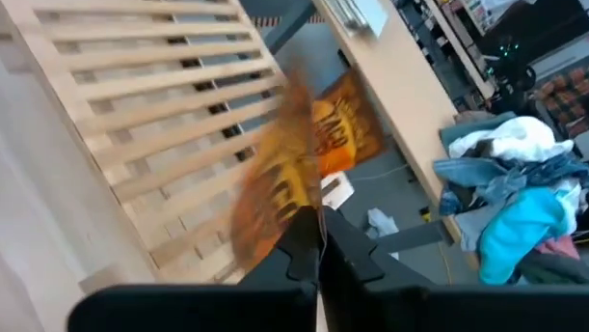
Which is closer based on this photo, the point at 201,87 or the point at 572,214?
the point at 201,87

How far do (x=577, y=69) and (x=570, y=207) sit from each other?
2.70m

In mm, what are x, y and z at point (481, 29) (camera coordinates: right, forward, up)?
(1657, 2758, 1209)

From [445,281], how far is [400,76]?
1949 mm

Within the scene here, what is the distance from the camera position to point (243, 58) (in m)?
0.39

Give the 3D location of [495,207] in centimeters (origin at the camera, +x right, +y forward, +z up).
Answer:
(65.0, 100.8, -13.2)

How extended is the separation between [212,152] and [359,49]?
910 mm

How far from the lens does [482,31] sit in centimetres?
277.1

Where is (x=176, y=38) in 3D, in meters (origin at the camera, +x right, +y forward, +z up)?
(-0.122, 0.319, 0.132)

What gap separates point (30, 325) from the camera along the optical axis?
0.28 m

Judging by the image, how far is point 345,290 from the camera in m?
0.07

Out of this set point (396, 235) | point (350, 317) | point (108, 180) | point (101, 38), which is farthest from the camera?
point (396, 235)

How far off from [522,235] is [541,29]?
2870 millimetres

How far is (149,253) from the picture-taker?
221 millimetres

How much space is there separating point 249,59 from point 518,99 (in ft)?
10.62

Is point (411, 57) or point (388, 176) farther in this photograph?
point (388, 176)

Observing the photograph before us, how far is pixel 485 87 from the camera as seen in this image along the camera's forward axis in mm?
2603

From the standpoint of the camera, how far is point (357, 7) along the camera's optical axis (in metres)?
1.04

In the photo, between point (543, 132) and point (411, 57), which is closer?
point (543, 132)

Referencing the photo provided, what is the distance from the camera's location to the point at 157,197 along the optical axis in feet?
0.78

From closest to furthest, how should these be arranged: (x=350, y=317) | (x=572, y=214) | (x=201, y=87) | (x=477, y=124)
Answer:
(x=350, y=317), (x=201, y=87), (x=572, y=214), (x=477, y=124)

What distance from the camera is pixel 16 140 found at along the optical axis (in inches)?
13.08

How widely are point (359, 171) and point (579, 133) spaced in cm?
225.1
